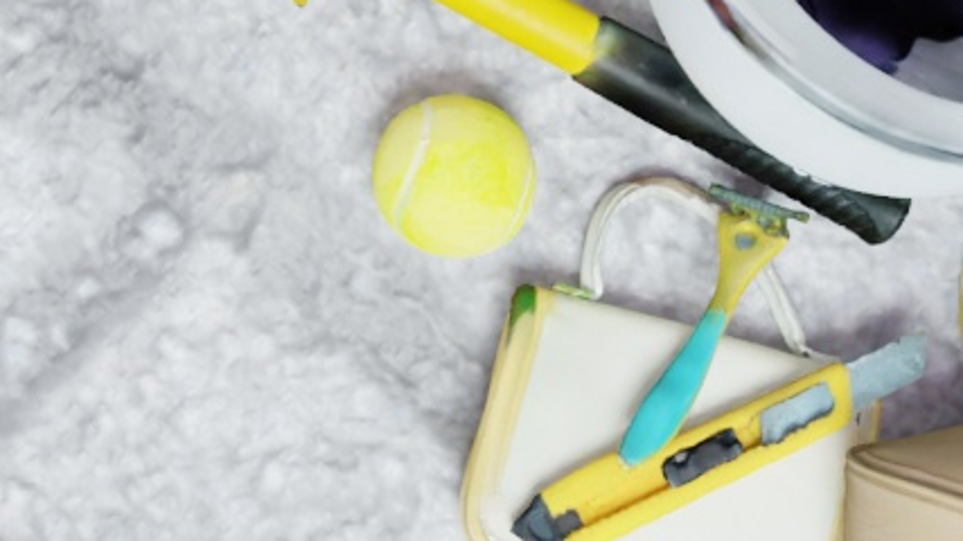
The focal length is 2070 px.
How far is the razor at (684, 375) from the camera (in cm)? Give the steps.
Edge pixels: (764, 202), (617, 454)
Physical size across the view ~ 11.7 cm
Size in pixels = sqrt((764 - 617)**2 + (454 - 202)**2) = 292 px
Depth = focal length * physical size / size in pixels = 2070 * 11.7 / 292 = 82.9 cm
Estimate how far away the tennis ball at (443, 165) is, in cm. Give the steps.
Edge pixels: (370, 176), (536, 176)
Physical size across the view ~ 6.6 cm
Size in pixels = 536 - 370 = 166 px
Depth = focal length * physical size / size in pixels = 2070 * 6.6 / 166 = 82.3 cm
